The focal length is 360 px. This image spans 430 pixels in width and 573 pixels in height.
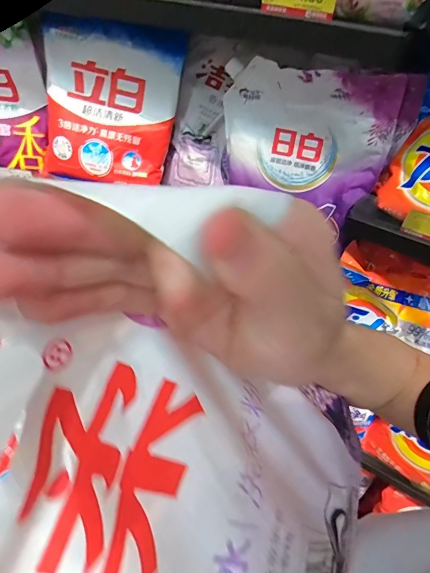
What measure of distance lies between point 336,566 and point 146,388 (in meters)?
0.161

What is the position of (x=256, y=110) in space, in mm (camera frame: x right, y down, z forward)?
(67, -288, 588)

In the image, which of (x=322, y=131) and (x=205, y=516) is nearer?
(x=205, y=516)

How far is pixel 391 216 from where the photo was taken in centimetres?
53.3

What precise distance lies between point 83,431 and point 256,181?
581mm

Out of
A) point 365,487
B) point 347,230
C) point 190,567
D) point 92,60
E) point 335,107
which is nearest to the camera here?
point 190,567

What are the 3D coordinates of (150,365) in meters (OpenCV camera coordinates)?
(-0.024, 0.029, 0.134)

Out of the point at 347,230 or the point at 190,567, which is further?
the point at 347,230

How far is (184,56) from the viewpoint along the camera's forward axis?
2.106 feet

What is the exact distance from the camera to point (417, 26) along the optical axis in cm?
40.2

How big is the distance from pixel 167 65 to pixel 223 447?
679 millimetres

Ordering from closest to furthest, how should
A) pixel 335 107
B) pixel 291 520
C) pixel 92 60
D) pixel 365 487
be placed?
pixel 291 520, pixel 335 107, pixel 92 60, pixel 365 487

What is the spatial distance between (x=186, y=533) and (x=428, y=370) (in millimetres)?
231

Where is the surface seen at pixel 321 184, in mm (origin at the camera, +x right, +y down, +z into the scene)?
(178, -170, 598)

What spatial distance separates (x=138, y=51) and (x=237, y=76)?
0.210m

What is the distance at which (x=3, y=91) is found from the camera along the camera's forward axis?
2.317 ft

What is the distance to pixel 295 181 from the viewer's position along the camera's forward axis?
604 mm

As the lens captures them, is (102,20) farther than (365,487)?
No

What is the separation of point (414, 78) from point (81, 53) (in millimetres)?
554

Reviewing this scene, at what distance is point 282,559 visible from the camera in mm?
163

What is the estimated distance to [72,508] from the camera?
11.0 centimetres

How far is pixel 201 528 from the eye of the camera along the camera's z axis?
140 millimetres

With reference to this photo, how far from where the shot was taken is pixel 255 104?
58.1cm
